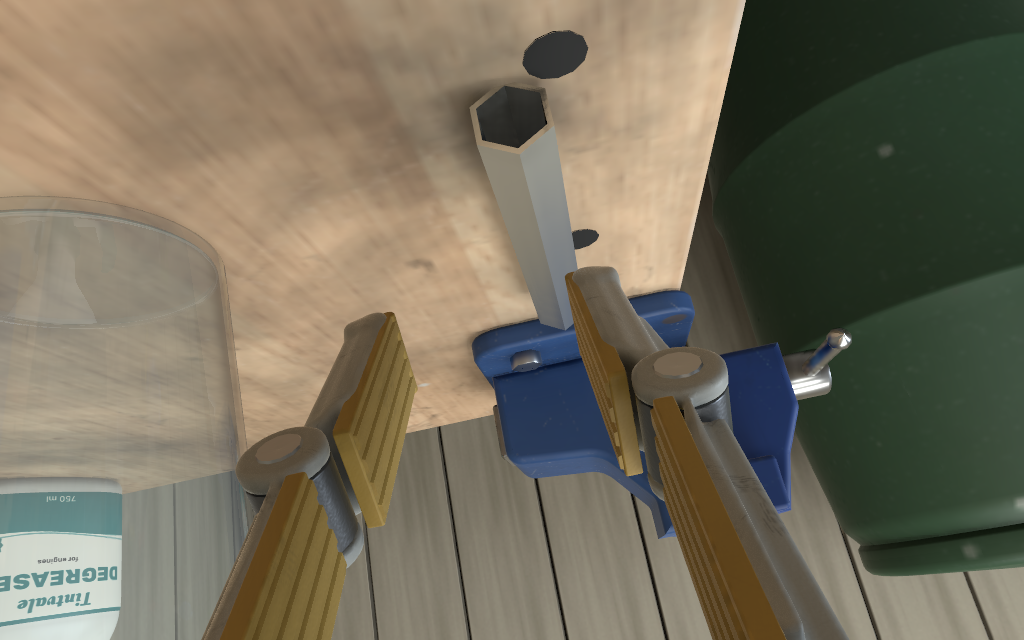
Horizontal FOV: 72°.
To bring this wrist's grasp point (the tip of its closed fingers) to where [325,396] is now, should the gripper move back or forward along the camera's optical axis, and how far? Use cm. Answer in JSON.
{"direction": "back", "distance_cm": 2.5}

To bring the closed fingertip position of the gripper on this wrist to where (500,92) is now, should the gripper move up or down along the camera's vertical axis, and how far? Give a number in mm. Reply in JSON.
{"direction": "up", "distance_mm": 78}

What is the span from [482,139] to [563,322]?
0.482 feet

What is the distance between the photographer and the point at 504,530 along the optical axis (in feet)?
3.759

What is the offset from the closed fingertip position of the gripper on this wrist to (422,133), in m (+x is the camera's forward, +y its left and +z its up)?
(0.047, 0.022, 0.069)

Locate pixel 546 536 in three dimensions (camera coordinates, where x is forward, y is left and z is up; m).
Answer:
(1.145, -0.056, -0.355)

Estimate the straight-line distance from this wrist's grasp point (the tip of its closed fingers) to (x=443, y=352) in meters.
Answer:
0.249

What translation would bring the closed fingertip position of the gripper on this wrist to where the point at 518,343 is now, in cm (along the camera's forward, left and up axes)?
(21.6, -0.9, -0.2)

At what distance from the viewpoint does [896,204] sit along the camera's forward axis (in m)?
0.750

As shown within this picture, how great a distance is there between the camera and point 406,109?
0.679 ft

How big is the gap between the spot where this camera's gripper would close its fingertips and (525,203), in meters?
0.072

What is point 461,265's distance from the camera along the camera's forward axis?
1.024 feet

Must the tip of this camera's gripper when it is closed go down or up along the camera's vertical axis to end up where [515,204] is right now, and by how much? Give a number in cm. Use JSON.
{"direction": "up", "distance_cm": 4.8}

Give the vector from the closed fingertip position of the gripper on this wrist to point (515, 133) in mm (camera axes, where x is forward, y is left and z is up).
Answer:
(55, -7, 71)

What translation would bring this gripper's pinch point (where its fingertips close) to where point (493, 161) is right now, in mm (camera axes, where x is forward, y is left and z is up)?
(33, 0, 57)

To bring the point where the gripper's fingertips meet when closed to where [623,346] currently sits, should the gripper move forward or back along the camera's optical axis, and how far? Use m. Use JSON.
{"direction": "back", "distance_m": 0.034}

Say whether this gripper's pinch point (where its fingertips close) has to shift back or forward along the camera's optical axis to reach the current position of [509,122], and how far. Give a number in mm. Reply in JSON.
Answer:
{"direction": "forward", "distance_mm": 48}

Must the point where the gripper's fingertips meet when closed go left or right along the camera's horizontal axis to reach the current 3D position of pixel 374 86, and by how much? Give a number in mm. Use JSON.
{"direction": "left", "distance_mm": 33}
